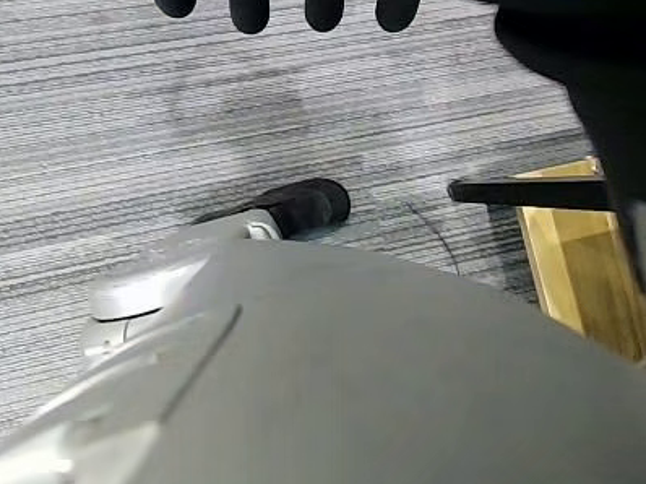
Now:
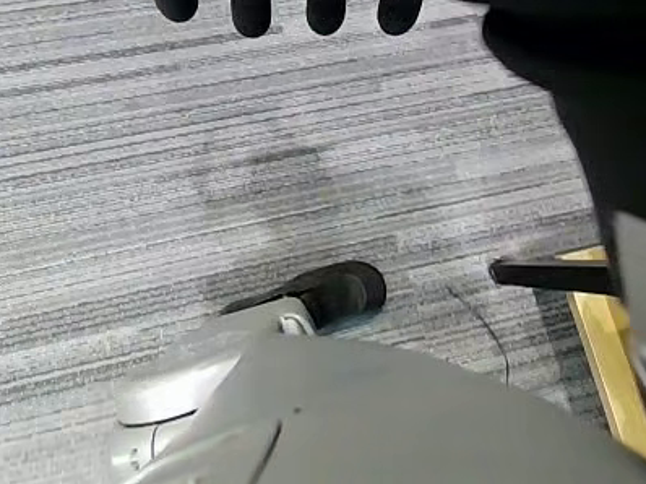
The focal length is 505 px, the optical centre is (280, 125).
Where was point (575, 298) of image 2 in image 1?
[524, 213]
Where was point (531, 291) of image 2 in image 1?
[485, 208]
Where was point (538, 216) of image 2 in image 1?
[497, 141]
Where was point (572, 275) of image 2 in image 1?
[523, 191]
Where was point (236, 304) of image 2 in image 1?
[206, 216]
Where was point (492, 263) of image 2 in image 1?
[451, 183]
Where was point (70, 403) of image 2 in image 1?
[45, 304]
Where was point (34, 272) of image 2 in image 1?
[5, 182]
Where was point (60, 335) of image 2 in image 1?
[34, 242]
